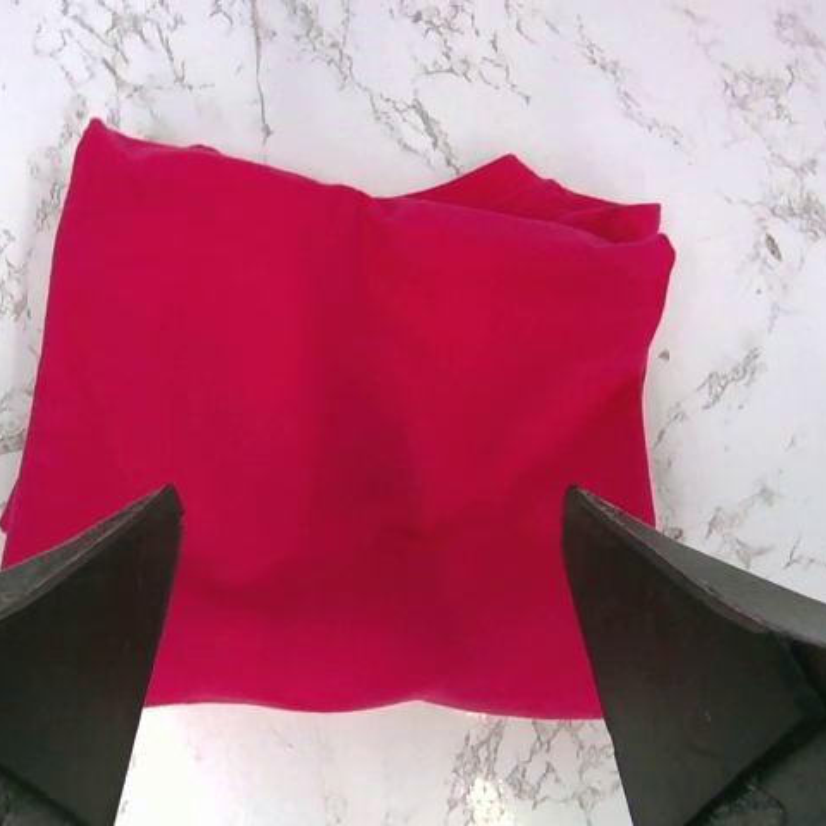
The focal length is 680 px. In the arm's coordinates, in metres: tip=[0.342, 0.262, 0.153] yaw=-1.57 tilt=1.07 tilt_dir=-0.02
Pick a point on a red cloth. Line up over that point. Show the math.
Red cloth: pixel (370, 386)
Going straight down, the gripper lands at: (359, 528)
Offset right in the image ≈ 0.005 m
Offset up in the image ≈ 0.056 m
Image right, in the arm's axes = (cos(yaw), sin(yaw)) = (cos(-1.57), sin(-1.57)) = (0.001, -1.000)
Image up, in the arm's axes = (-sin(yaw), cos(yaw)) = (1.000, 0.001)
Move = offset right * image right + offset up * image up = 0.005 * (0.001, -1.000) + 0.056 * (1.000, 0.001) = (0.056, -0.005) m
Target = tip + move = (0.342, 0.262) + (0.056, -0.005) = (0.398, 0.257) m
Distance to move = sqrt(0.056^2 + (-0.005)^2) = 0.056 m
Lined up already (within 0.02 m)? 0.056 >= 0.02, so no
